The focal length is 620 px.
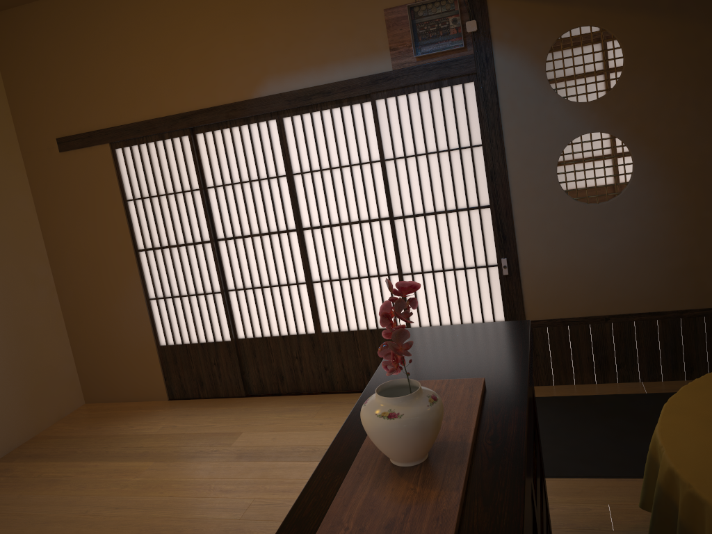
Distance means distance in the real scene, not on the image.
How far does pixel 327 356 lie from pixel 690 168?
2583mm

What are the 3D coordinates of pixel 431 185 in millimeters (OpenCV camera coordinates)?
(477, -404, 3897)

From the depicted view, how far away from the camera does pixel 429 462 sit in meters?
1.37

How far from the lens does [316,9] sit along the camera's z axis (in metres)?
3.85

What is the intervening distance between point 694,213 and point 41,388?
15.1ft

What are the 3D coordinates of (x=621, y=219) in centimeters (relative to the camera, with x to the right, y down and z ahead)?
(156, -17, 361)

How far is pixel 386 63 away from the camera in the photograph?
3.80 m

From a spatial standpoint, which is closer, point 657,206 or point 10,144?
point 657,206

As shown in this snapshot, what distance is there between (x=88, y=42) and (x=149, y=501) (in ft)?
10.1

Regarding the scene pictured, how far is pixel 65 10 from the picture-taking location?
4.34 m

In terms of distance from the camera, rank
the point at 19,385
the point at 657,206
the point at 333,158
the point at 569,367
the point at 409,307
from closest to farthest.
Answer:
the point at 409,307 → the point at 657,206 → the point at 569,367 → the point at 19,385 → the point at 333,158

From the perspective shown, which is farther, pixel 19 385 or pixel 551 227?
pixel 19 385

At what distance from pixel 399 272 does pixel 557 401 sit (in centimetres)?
125

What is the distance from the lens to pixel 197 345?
4.64m

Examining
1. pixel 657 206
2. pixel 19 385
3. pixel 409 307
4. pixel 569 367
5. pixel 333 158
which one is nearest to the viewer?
pixel 409 307

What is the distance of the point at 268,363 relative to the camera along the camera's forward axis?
4.54 metres

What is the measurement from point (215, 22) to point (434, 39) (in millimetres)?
1461

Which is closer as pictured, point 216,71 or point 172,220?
point 216,71

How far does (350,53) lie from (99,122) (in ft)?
6.35

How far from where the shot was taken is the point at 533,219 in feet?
12.3

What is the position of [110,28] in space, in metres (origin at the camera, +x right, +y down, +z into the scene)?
(-1.70, -1.53, 4.27)

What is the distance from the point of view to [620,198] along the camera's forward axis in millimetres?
3594

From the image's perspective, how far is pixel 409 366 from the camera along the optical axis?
202 centimetres
